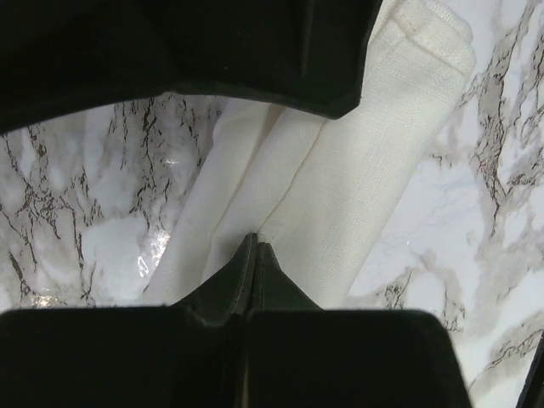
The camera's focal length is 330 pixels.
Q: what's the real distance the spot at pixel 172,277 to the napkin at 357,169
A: I'd say 10.0 centimeters.
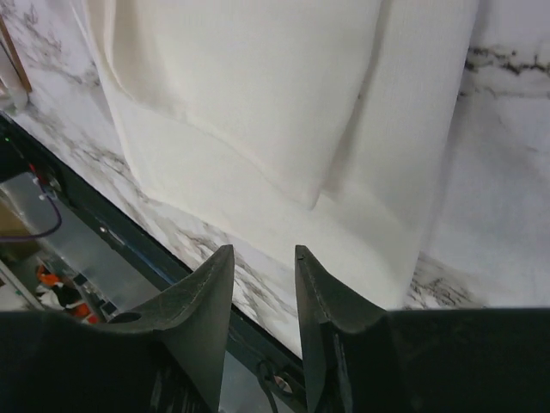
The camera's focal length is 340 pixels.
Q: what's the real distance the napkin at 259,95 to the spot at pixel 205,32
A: I'd say 4.3 centimeters.
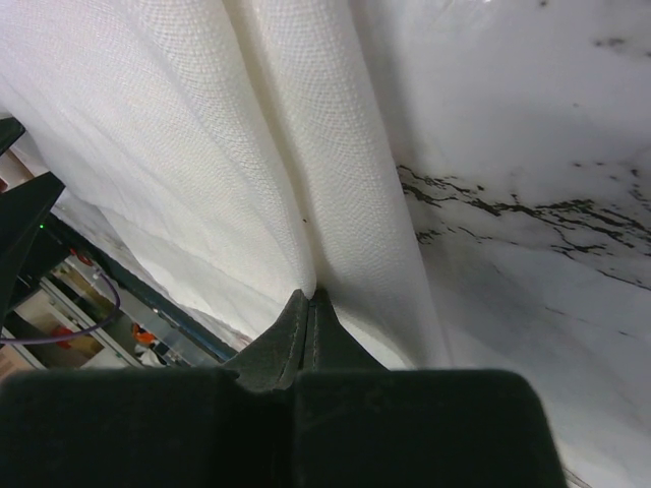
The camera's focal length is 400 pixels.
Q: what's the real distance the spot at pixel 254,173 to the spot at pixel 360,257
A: I'd say 3.6 centimeters.
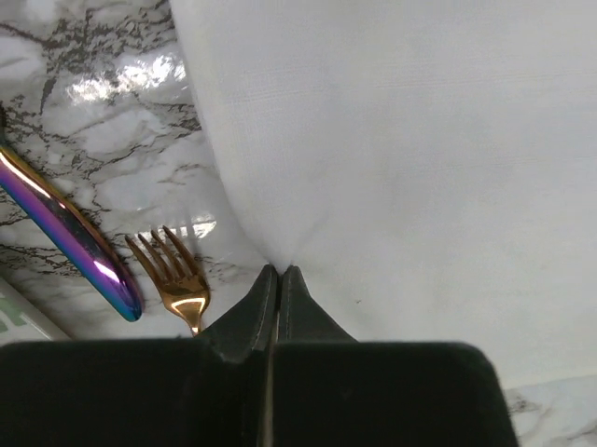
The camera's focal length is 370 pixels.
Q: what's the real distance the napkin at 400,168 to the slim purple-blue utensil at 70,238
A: I'd say 14.9 centimeters.
